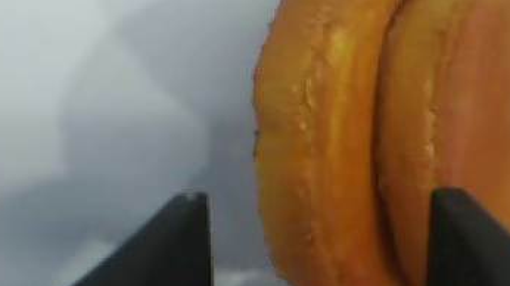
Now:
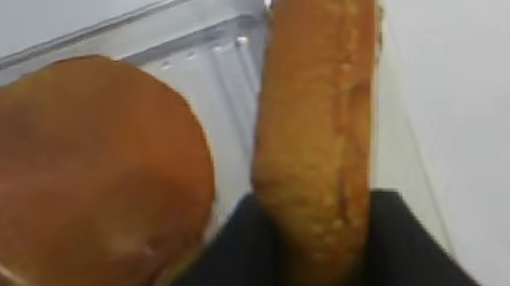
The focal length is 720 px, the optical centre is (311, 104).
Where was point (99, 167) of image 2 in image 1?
out of view
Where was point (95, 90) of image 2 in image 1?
out of view
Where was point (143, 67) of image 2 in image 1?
out of view
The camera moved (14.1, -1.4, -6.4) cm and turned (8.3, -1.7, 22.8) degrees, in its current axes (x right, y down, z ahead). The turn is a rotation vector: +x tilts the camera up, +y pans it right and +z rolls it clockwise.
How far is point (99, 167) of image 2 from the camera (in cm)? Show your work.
In image 1: out of view, so can't triangulate
Depth by eye ≈ 25.6 cm
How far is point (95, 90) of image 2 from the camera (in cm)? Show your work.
In image 1: out of view, so can't triangulate
Depth by eye ≈ 26.4 cm
